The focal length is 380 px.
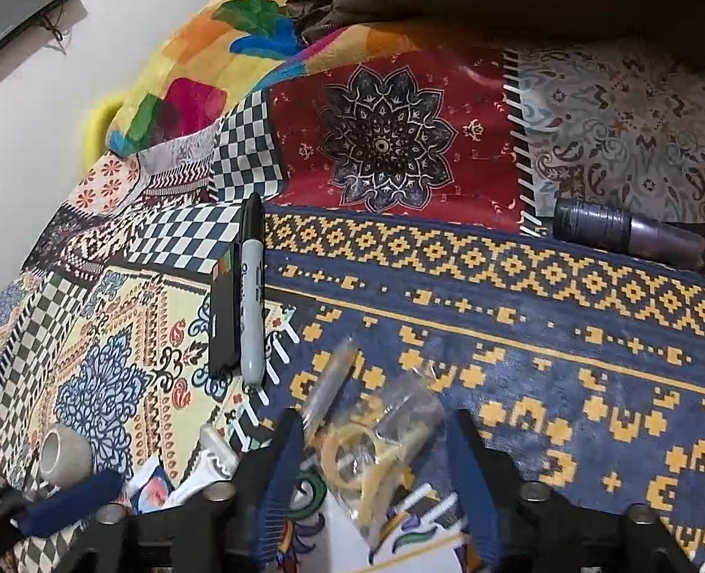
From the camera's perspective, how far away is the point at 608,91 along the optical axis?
6.19 inches

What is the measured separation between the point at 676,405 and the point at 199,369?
212 millimetres

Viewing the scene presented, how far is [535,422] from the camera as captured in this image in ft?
0.36

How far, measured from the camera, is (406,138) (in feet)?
0.82

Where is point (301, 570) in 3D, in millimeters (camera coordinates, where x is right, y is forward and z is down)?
(-20, 106, 101)

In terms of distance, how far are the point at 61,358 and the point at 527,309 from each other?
0.35 meters

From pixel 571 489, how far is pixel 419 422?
5.9 cm

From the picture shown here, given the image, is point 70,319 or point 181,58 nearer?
point 70,319

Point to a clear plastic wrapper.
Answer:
(377,441)

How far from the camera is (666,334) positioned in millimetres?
108

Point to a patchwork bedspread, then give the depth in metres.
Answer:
[534, 313], 0.134 metres

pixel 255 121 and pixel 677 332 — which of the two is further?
pixel 255 121

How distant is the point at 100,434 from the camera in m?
0.18

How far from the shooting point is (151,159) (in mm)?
494

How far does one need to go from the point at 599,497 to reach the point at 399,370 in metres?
0.09

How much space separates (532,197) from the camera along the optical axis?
0.20 m

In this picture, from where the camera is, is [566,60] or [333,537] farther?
[566,60]

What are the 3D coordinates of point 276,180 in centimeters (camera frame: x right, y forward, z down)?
(-7.1, 33.4, -9.9)

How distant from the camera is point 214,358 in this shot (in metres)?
0.17
